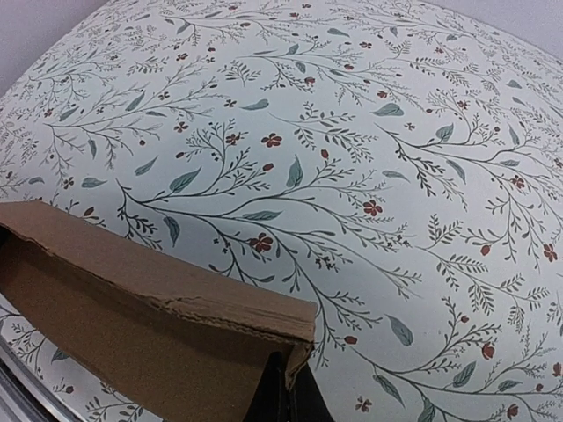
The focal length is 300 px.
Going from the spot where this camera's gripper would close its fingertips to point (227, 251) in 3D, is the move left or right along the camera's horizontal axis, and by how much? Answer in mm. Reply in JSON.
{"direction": "left", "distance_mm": 41}

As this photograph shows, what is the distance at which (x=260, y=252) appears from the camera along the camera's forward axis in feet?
0.696

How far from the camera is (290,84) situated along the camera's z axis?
297 millimetres

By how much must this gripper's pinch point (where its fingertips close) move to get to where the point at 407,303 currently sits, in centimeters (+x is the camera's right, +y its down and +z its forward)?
(8.5, 1.3, 9.5)

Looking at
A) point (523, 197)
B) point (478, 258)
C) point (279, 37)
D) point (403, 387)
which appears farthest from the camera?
point (279, 37)

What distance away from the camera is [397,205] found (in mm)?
225

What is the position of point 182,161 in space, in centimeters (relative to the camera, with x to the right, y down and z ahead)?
(-8.9, -4.3, 25.5)

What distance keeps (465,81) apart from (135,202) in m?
0.389

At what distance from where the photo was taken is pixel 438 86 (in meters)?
0.293

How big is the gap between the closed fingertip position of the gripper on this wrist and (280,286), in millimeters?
107

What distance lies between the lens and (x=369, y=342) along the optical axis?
178 millimetres

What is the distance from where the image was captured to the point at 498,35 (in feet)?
1.214

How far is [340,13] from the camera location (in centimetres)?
37.8

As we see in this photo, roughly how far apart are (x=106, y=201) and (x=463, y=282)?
30.4 centimetres

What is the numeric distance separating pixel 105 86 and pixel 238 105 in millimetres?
203

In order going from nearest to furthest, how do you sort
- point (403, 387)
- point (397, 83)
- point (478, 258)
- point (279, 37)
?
point (403, 387) < point (478, 258) < point (397, 83) < point (279, 37)

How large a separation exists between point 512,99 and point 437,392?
348 mm

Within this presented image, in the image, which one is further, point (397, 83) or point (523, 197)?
point (397, 83)

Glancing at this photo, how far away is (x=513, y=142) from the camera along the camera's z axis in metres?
0.253

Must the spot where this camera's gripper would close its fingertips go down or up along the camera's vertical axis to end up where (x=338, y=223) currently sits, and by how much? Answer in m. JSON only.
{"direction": "up", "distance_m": 0.042}

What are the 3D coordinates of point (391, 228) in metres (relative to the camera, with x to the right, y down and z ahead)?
(0.082, 0.014, 0.216)

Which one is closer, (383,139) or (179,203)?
(179,203)

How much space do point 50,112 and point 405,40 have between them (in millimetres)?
500

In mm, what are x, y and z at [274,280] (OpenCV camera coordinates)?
(-5, 49, 202)

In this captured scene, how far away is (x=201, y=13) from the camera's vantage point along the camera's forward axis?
1.320ft

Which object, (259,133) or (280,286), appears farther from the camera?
(259,133)

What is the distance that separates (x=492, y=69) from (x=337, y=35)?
0.739 feet
